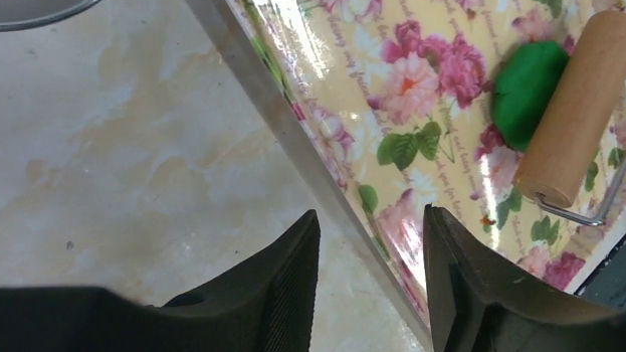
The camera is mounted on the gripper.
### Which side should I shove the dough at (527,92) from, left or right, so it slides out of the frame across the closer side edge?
left

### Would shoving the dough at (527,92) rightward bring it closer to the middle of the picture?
no

